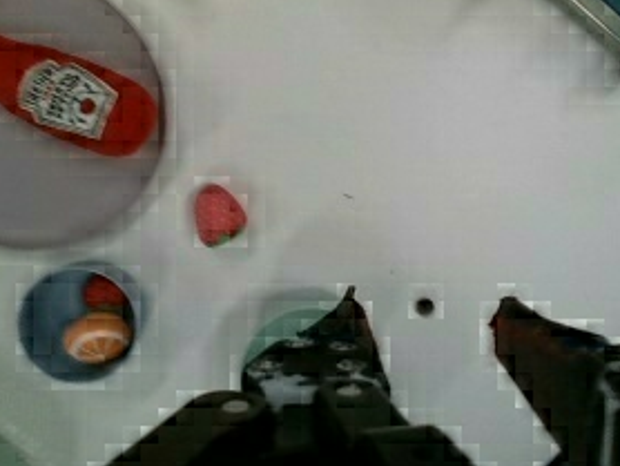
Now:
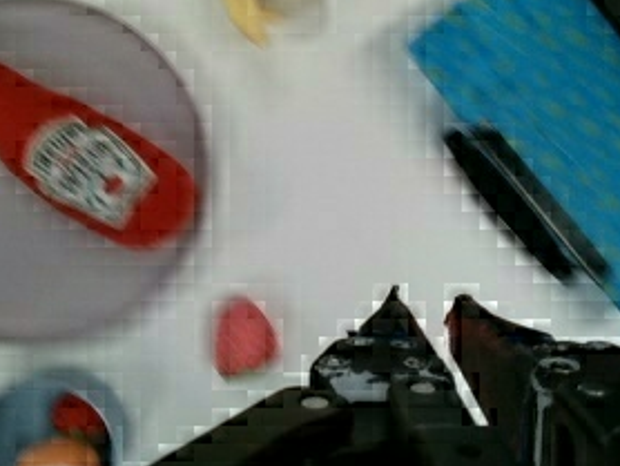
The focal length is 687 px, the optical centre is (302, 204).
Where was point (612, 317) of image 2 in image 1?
out of view
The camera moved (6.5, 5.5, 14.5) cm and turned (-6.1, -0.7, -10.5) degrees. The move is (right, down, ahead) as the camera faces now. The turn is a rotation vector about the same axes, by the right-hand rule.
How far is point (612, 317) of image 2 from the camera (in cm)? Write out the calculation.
Same point in image 1: out of view, so can't triangulate
Depth ≈ 49.2 cm
